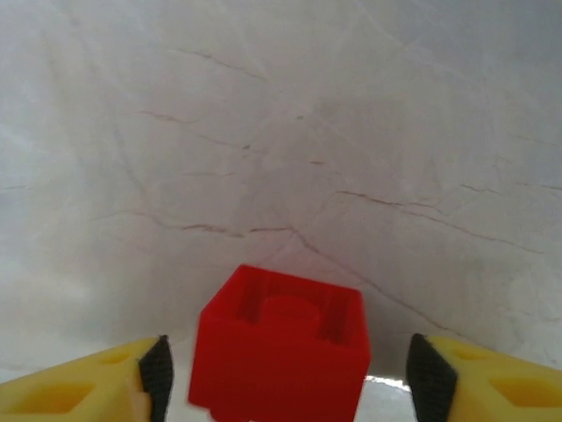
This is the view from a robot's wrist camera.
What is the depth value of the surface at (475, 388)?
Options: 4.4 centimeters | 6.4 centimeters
6.4 centimeters
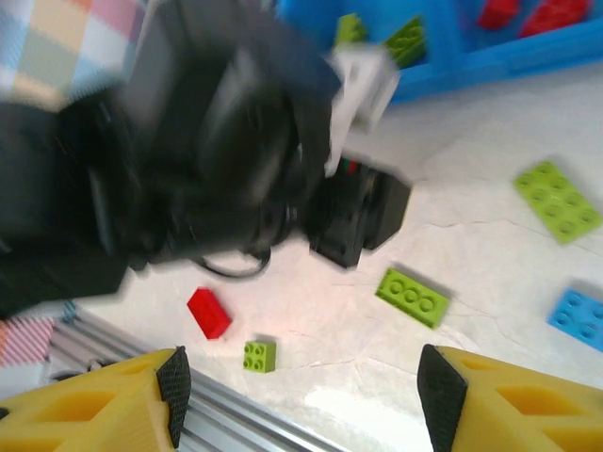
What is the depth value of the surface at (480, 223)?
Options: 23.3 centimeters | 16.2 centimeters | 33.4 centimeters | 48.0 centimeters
33.4 centimeters
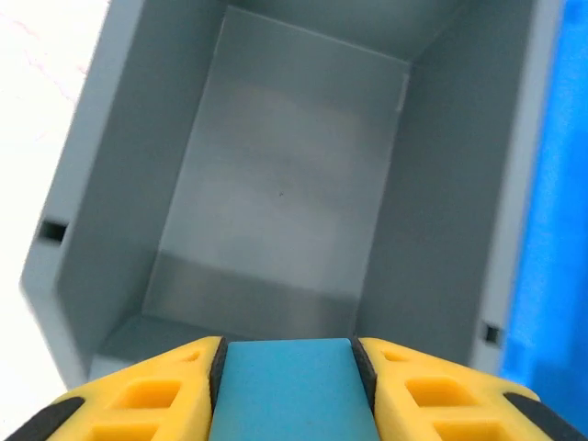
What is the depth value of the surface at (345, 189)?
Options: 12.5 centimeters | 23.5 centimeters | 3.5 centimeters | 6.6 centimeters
23.5 centimeters
